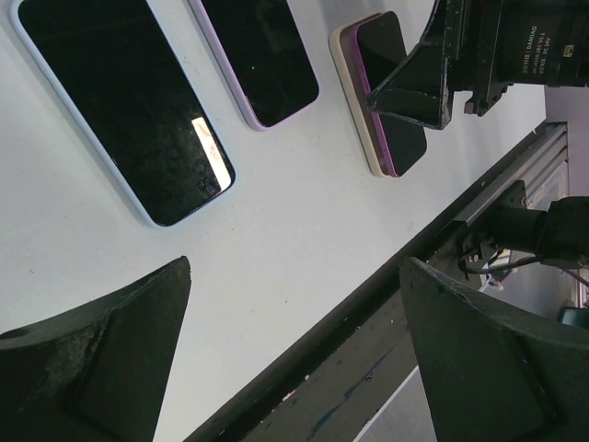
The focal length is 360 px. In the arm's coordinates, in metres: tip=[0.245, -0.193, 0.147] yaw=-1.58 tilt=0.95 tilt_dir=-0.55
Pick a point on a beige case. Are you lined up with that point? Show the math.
Beige case: pixel (340, 40)
Going straight down, the gripper lands at: (182, 231)
Offset right in the image ≈ 0.146 m
Offset up in the image ≈ 0.161 m
Image right, in the arm's axes = (cos(yaw), sin(yaw)) = (cos(-1.58), sin(-1.58)) = (-0.009, -1.000)
Image up, in the arm's axes = (-sin(yaw), cos(yaw)) = (1.000, -0.009)
Move = offset right × image right + offset up × image up = 0.146 × (-0.009, -1.000) + 0.161 × (1.000, -0.009) = (0.160, -0.147) m
Goal = tip + move = (0.245, -0.193) + (0.160, -0.147) = (0.405, -0.340) m
Length of the move = √(0.160² + (-0.147)²) = 0.217 m
Lined up (within 0.02 m)? 0.217 ≥ 0.02, so no
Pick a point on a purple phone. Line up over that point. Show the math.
Purple phone: pixel (379, 45)
Going straight down, the gripper lands at: (182, 231)
Offset right in the image ≈ 0.186 m
Offset up in the image ≈ 0.163 m
Image right, in the arm's axes = (cos(yaw), sin(yaw)) = (cos(-1.58), sin(-1.58)) = (-0.009, -1.000)
Image up, in the arm's axes = (-sin(yaw), cos(yaw)) = (1.000, -0.009)
Move = offset right × image right + offset up × image up = 0.186 × (-0.009, -1.000) + 0.163 × (1.000, -0.009) = (0.161, -0.187) m
Goal = tip + move = (0.245, -0.193) + (0.161, -0.187) = (0.406, -0.380) m
Length of the move = √(0.161² + (-0.187)²) = 0.247 m
Lined up before the move (within 0.02 m)? 0.247 ≥ 0.02, so no
